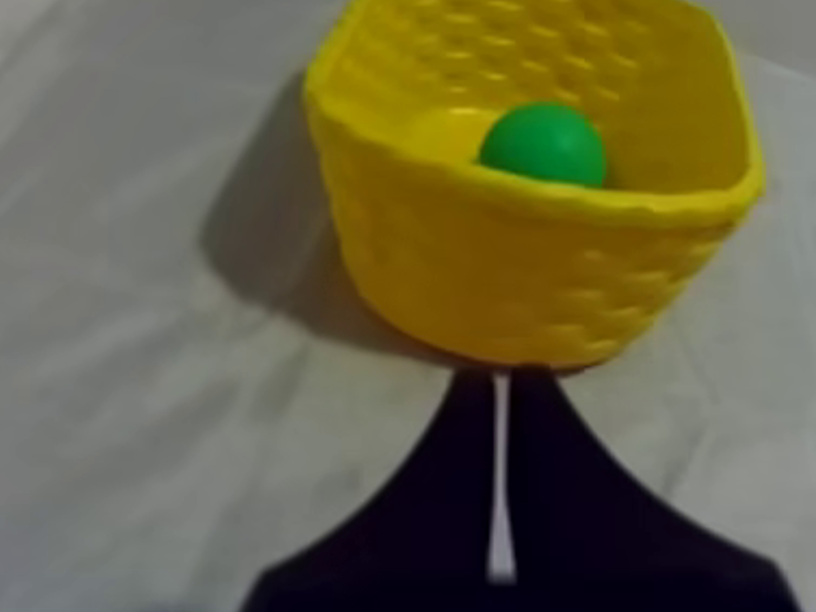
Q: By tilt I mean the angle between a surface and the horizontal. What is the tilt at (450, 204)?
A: roughly 79 deg
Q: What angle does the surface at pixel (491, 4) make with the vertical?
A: roughly 4 deg
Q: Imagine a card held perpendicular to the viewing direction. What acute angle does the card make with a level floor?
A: roughly 44 deg
